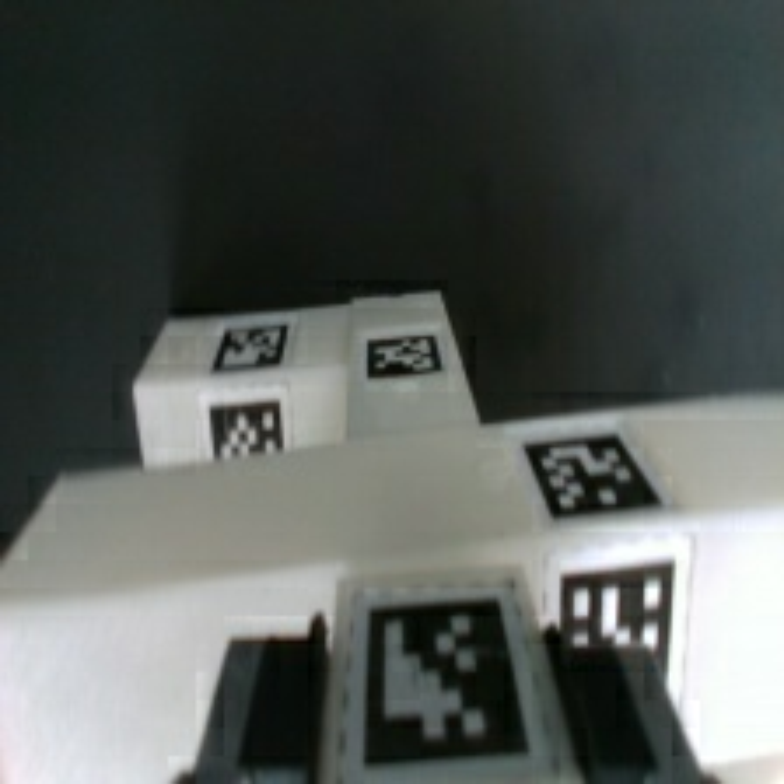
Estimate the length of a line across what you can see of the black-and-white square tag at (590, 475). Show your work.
Actual size ~ 2.0 cm
Edge pixels: (540, 481), (641, 469)
Apparent size = sqrt((641 - 540)**2 + (481 - 469)**2) = 102 px
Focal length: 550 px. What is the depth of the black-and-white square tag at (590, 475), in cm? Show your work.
Depth = focal length * actual size / apparent size = 550 * 2.0 / 102 = 10.8 cm
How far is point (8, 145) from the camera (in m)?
0.17
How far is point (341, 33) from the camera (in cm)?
17.3
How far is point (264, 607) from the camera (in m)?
0.09
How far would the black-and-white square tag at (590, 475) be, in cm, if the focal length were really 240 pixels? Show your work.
Depth = focal length * actual size / apparent size = 240 * 2.0 / 102 = 4.7 cm
